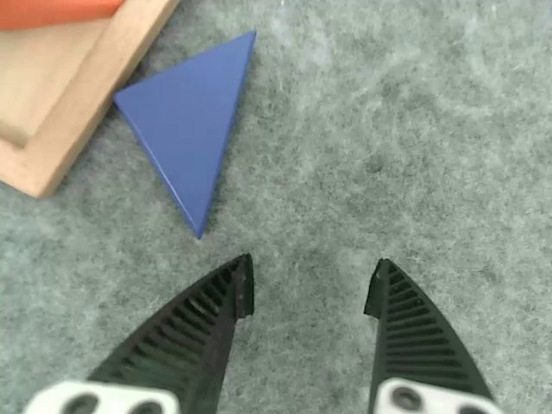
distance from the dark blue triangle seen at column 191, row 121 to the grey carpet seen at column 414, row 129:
80 mm
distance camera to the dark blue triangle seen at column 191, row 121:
115 mm
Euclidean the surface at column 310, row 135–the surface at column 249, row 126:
21 mm
